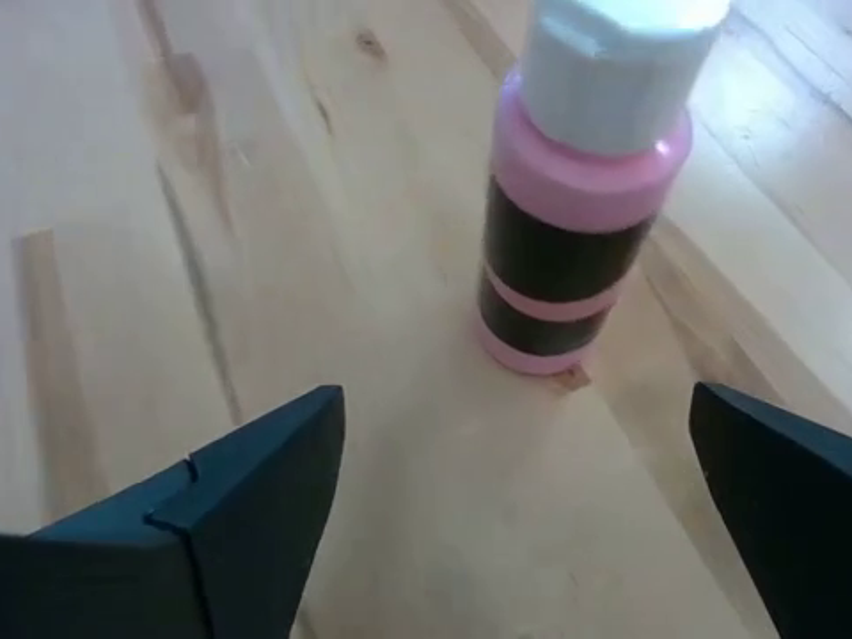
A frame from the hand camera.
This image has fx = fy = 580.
[request] In gripper terms, how much left/right and up/down until the tool tip points at the pink paint bottle near column 588, row 213 in centimeters?
[reply] right by 0.8 / up by 3.8
[request] how far away is the pink paint bottle near column 588, row 213 from the camera in this shot
Report lengths in centimeters. Number only.
[reply] 9.5
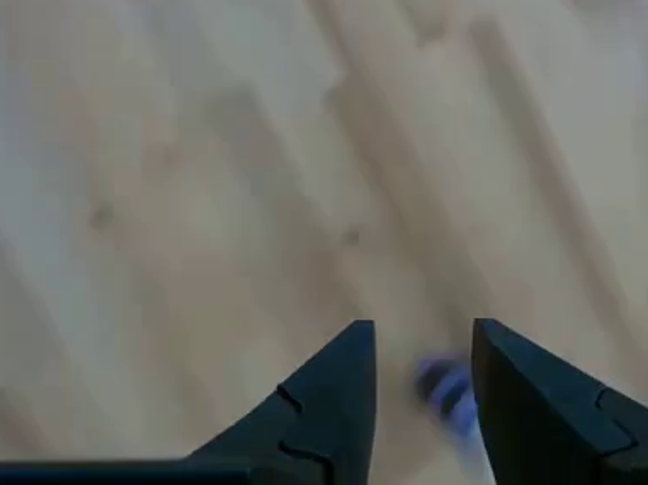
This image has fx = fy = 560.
[request] In gripper terms, how much left/right and up/down until the tool tip points at the blurred small bottle near column 446, row 388 in centimeters?
[reply] right by 2.3 / down by 11.2
[request] how far away is the blurred small bottle near column 446, row 388 from the camera in this shot
Report lengths in centimeters. Number only.
[reply] 28.9
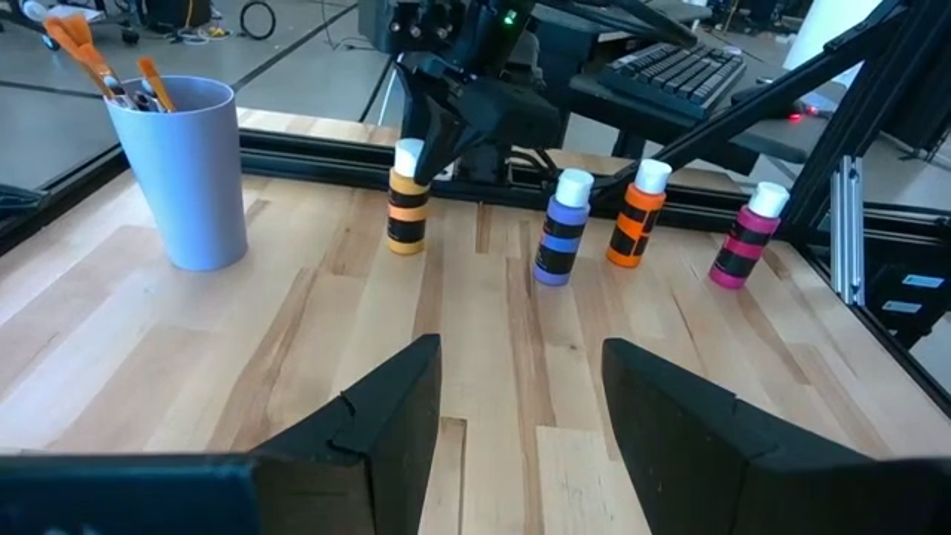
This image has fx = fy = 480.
[request] In gripper terms, how much left/right and up/down until the tool tip points at the cup near column 183, row 170 in centimeters?
[reply] left by 21.1 / up by 1.0
[request] how far away is the upright yellow bottle near column 406, row 199 from the camera in this shot
Report lengths in centimeters. Number only.
[reply] 39.8
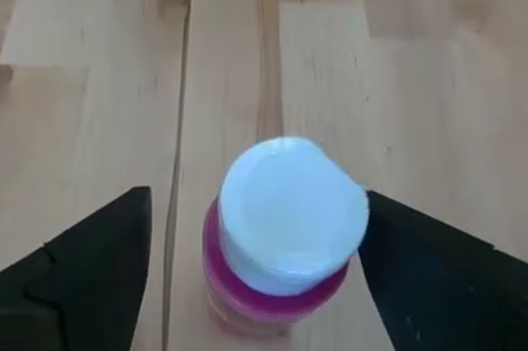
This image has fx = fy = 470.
[request] how far away is the pink paint bottle near column 276, row 241 from the camera in this shot
Report lengths in centimeters. Number only.
[reply] 8.1
